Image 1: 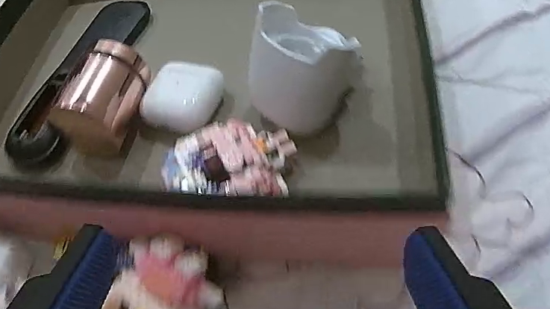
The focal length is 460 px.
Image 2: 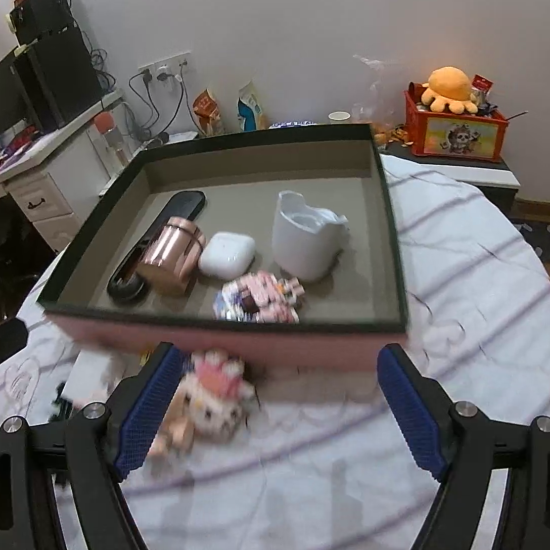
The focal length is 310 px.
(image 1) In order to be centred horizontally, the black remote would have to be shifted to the right.
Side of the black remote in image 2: left.
